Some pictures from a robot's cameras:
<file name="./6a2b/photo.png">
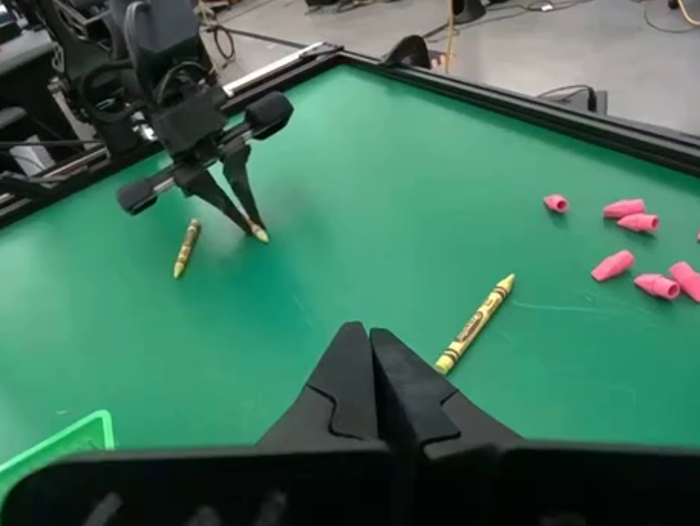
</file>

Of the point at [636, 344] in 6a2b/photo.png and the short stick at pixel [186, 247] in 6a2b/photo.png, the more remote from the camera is the short stick at pixel [186, 247] in 6a2b/photo.png.
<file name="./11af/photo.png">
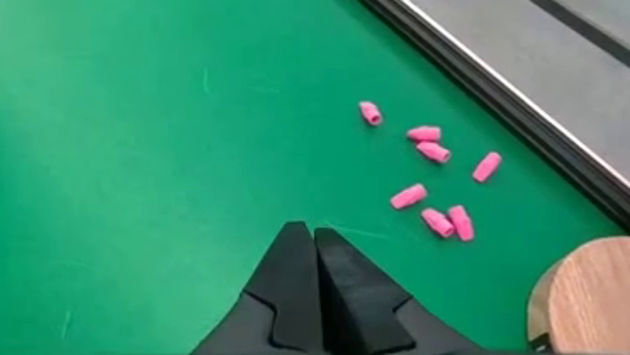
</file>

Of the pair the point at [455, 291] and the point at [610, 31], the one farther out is the point at [610, 31].
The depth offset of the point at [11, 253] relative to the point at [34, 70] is -105 mm.
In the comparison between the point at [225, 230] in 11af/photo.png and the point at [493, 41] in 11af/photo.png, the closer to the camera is the point at [225, 230] in 11af/photo.png.
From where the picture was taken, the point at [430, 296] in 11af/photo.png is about 398 mm away.
